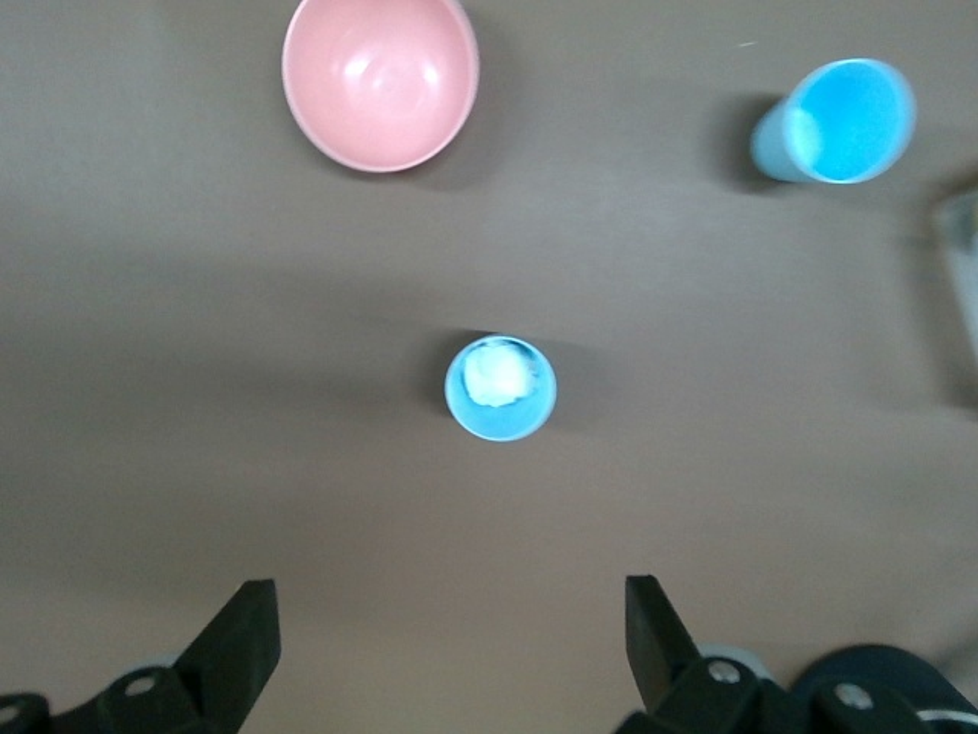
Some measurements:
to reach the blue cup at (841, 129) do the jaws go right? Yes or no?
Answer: Yes
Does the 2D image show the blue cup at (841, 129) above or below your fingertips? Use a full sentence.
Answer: The blue cup at (841, 129) appears above the fingertips in the 2D image.
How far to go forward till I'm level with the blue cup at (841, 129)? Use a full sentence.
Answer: Only counting the approach direction, the blue cup at (841, 129) is forward of the fingertip plane by 28.8 centimeters.
